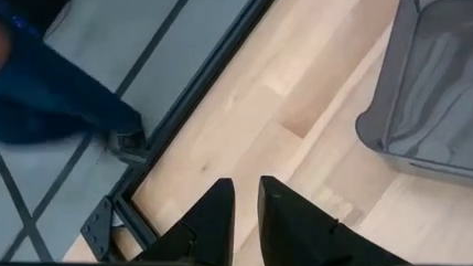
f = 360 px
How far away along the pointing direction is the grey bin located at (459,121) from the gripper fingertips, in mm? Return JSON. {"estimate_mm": 196}
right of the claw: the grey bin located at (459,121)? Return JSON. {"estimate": true}
